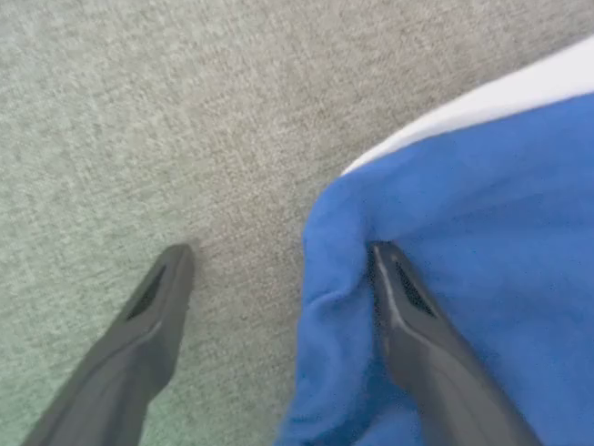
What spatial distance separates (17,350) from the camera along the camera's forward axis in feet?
0.32

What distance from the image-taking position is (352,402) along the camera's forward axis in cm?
9.4

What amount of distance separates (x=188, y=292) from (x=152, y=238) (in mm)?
17

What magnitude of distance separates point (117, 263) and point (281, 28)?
69mm

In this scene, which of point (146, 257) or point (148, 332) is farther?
point (146, 257)

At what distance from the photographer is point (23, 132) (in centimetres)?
10.3

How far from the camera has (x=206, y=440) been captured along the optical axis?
98 millimetres

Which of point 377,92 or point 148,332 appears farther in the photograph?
point 377,92

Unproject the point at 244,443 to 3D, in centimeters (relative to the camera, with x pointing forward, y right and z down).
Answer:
(9.8, -1.2, 4.9)

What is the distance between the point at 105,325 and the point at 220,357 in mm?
26

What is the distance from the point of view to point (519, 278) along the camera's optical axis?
9.8 centimetres

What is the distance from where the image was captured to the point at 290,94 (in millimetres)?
109

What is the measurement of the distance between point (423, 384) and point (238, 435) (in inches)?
1.78

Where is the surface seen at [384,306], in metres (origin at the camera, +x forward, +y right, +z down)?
(0.089, 0.017, 0.017)

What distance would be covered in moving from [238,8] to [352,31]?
1.15 inches

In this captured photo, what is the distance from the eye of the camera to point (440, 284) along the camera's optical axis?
101 millimetres

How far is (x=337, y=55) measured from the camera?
4.38 inches

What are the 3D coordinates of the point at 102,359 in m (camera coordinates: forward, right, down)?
(0.073, -0.032, 0.022)

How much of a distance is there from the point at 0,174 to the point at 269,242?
6.3 cm

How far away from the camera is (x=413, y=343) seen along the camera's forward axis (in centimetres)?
7.9
